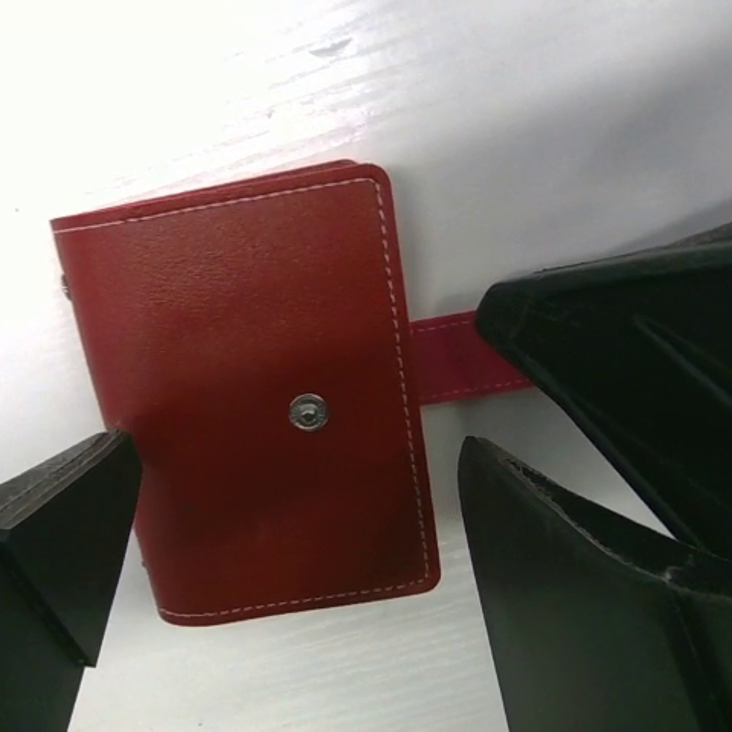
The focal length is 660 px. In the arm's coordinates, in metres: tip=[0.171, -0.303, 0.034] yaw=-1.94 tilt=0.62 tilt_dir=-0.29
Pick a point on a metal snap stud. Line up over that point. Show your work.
Metal snap stud: pixel (310, 410)
Going straight down, the gripper lands at: (296, 439)
Error right in the image ≈ 0.004 m
Error up in the image ≈ 0.007 m
Image right, in the arm's axes = (cos(yaw), sin(yaw)) = (cos(-1.94), sin(-1.94)) = (-0.361, -0.933)
Image up, in the arm's axes = (-sin(yaw), cos(yaw)) = (0.933, -0.361)
Move = error right × image right + error up × image up = 0.004 × (-0.361, -0.933) + 0.007 × (0.933, -0.361) = (0.005, -0.006) m
Goal = tip + move = (0.171, -0.303) + (0.005, -0.006) = (0.176, -0.309) m
Length of the move = √(0.005² + (-0.006)²) = 0.008 m
Lined up already (within 0.02 m)? 0.008 < 0.02, so yes
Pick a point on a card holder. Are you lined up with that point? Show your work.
Card holder: pixel (246, 382)
Going straight down, the gripper lands at: (296, 439)
Error right in the image ≈ -0.011 m
Error up in the image ≈ 0.014 m
Image right, in the arm's axes = (cos(yaw), sin(yaw)) = (cos(-1.94), sin(-1.94)) = (-0.361, -0.933)
Image up, in the arm's axes = (-sin(yaw), cos(yaw)) = (0.933, -0.361)
Move = error right × image right + error up × image up = -0.011 × (-0.361, -0.933) + 0.014 × (0.933, -0.361) = (0.017, 0.005) m
Goal = tip + move = (0.171, -0.303) + (0.017, 0.005) = (0.188, -0.298) m
Length of the move = √(0.017² + 0.005²) = 0.018 m
Lined up (within 0.02 m)? 0.018 < 0.02, so yes
